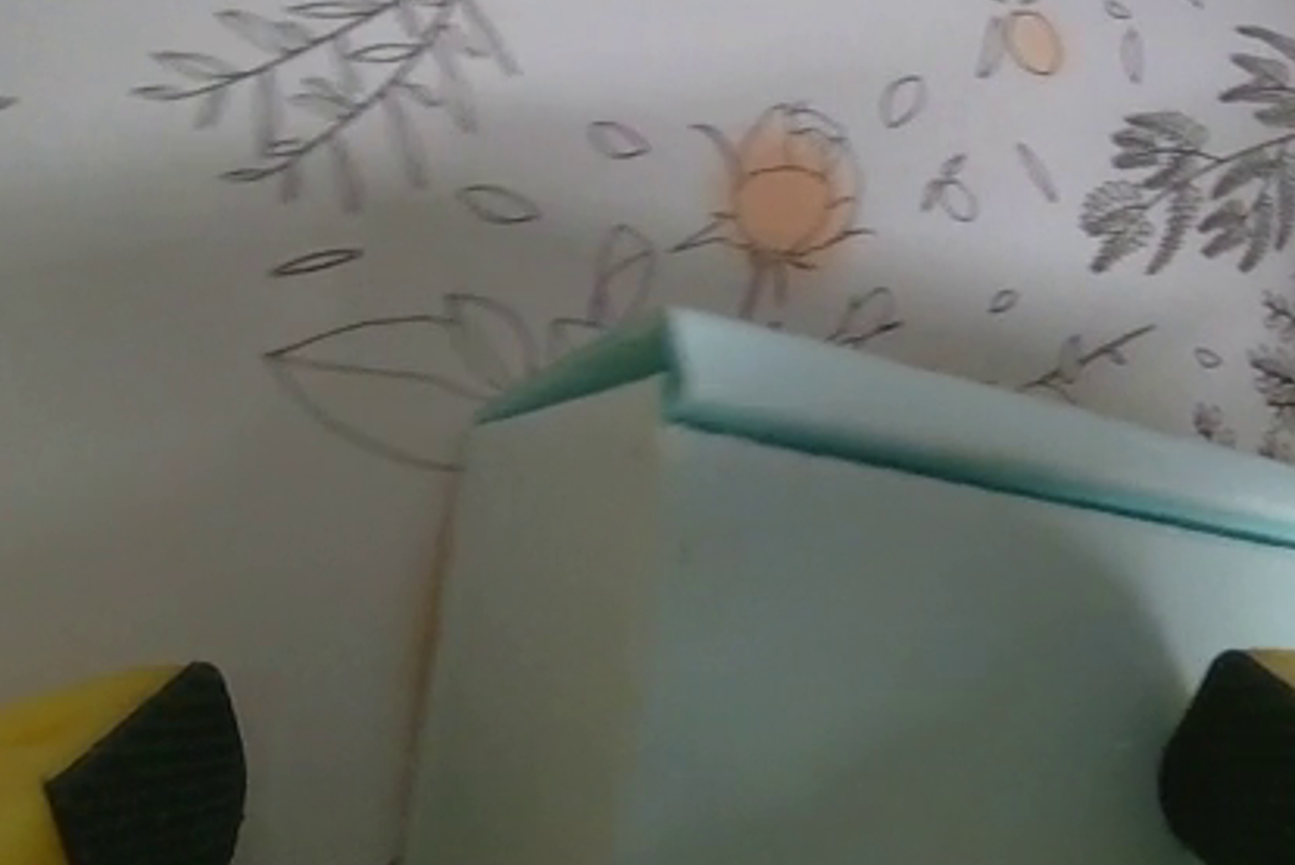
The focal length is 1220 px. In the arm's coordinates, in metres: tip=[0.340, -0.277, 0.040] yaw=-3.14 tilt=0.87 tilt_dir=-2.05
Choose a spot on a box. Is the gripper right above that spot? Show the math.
Box: pixel (937, 738)
Where the gripper would land: (720, 718)
Error right in the picture ≈ 0.010 m
Error up in the picture ≈ -0.001 m
Picture right, in the arm's axes = (cos(yaw), sin(yaw)) = (cos(-3.14), sin(-3.14)) = (-1.000, -0.002)
Picture up, in the arm's axes = (-sin(yaw), cos(yaw)) = (0.002, -1.000)
Move = error right × picture right + error up × picture up = 0.010 × (-1.000, -0.002) + (-0.001) × (0.002, -1.000) = (-0.010, 0.001) m
New position = tip + move = (0.340, -0.277) + (-0.010, 0.001) = (0.330, -0.276) m
Distance to move = √((-0.010)² + 0.001²) = 0.010 m
Lined up (within 0.02 m)? 0.010 < 0.02, so yes
